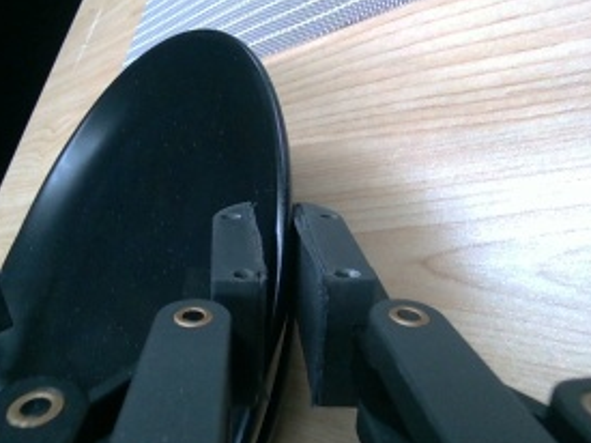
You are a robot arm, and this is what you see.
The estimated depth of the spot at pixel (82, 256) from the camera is 22.5 cm.
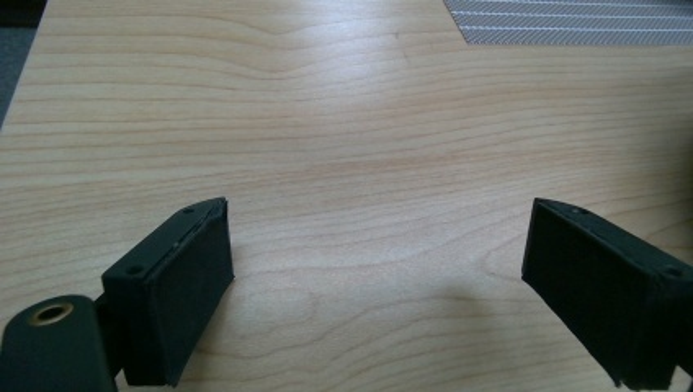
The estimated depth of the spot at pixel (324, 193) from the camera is 12.0 cm.
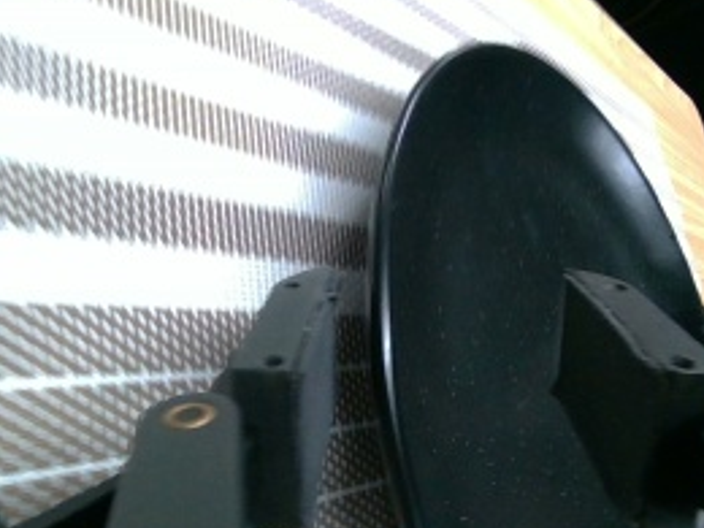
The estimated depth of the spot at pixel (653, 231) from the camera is 24.5 cm.
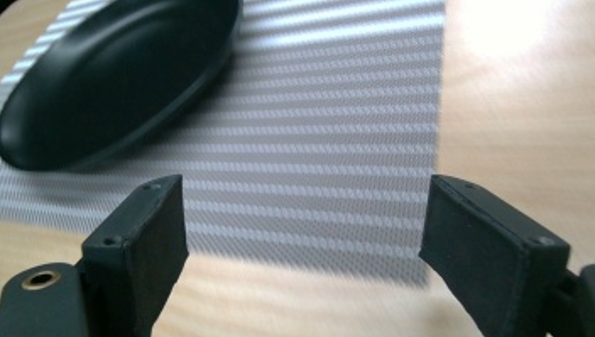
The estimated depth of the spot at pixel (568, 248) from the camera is 6.8 cm.
